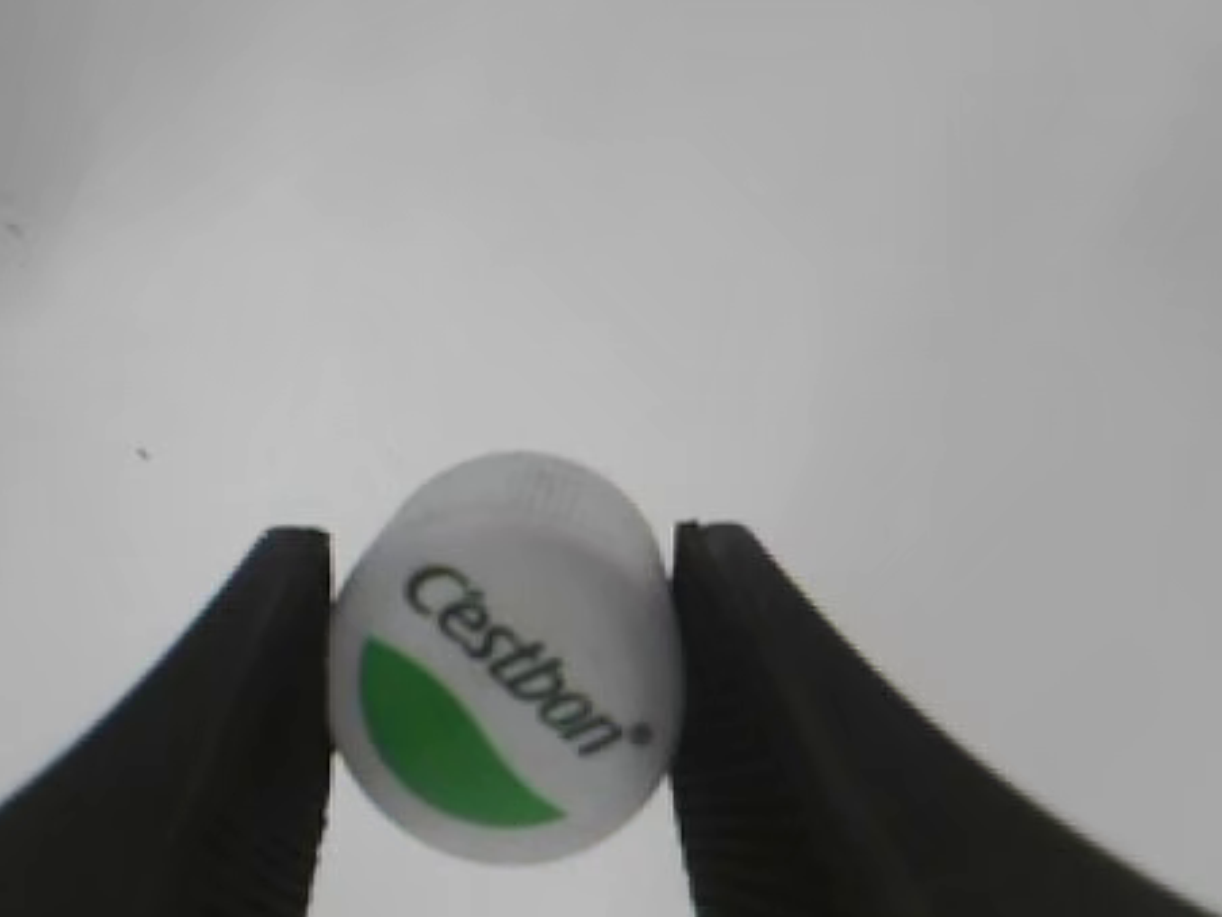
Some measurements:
More than 6 centimetres wide: is that true of the cap seen at (506, 655)?
(1) Yes
(2) No
2
